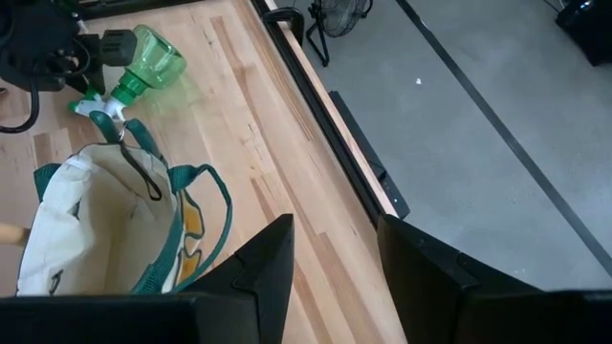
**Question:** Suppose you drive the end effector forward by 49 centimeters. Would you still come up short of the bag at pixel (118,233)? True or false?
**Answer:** False.

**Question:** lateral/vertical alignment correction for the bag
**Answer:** Approximately 25.9 centimeters to the left and 15.5 centimeters down.

